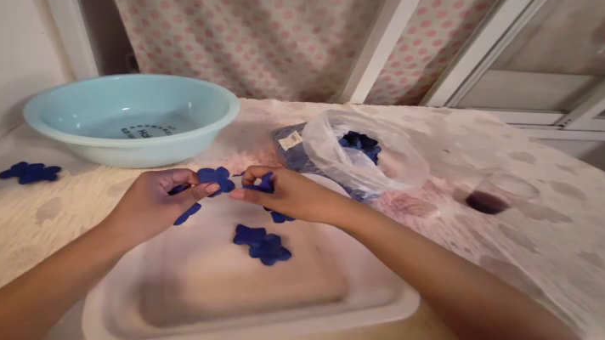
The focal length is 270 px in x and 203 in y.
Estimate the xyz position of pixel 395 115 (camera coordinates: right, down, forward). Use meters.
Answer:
(0.242, -0.202, 0.801)

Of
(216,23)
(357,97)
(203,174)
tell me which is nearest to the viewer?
(203,174)

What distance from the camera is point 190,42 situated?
0.656 meters

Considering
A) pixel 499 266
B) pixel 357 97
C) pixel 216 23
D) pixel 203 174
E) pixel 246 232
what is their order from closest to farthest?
1. pixel 203 174
2. pixel 246 232
3. pixel 499 266
4. pixel 216 23
5. pixel 357 97

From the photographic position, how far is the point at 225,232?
0.350 m

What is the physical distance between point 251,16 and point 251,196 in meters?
0.706

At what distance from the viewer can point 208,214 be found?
1.190 ft

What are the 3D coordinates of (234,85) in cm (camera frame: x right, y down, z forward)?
(-21.5, -36.2, 79.8)

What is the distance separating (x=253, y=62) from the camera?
2.539 ft

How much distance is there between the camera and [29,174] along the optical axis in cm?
32.8

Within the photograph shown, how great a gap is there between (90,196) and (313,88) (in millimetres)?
789

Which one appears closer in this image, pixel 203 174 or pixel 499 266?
pixel 203 174

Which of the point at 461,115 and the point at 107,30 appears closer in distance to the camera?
the point at 107,30

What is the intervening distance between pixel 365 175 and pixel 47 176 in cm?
49.2

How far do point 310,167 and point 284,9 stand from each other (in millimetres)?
598

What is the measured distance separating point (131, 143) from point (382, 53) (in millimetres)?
695

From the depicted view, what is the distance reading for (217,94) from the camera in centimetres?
49.0

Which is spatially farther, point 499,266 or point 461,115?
point 461,115

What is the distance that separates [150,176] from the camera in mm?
220

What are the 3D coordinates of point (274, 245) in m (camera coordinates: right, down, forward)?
(-0.037, 0.119, 0.342)

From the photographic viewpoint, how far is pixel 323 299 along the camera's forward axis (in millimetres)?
325

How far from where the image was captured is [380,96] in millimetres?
1019

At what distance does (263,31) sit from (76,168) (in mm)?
670
